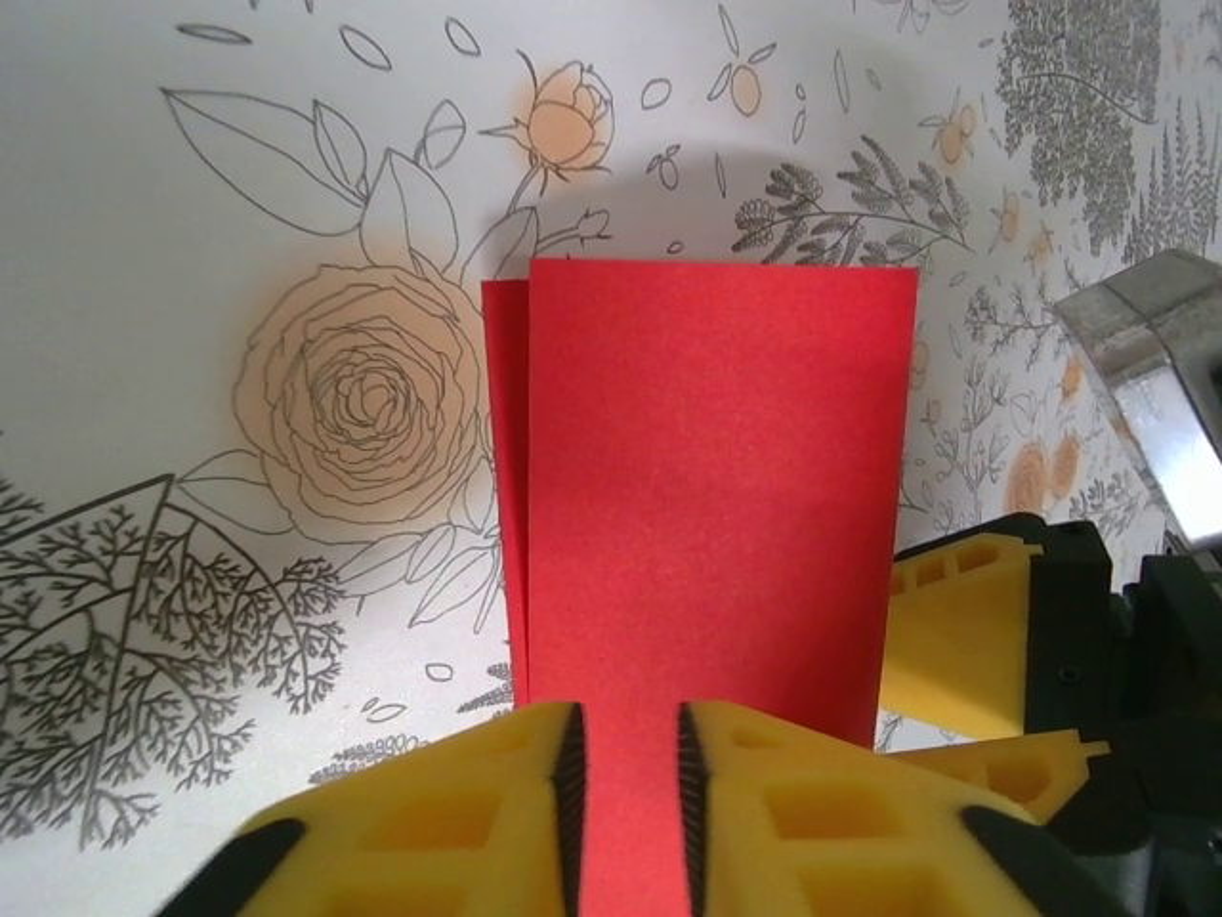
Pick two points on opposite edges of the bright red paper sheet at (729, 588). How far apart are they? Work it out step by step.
Real size ≈ 6.9 cm
Endpoints: (520, 588), (886, 588)
Size in the image = 886 − 520 = 366 px
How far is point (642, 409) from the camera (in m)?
0.121
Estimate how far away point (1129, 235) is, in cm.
32.0
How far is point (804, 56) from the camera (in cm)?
16.0
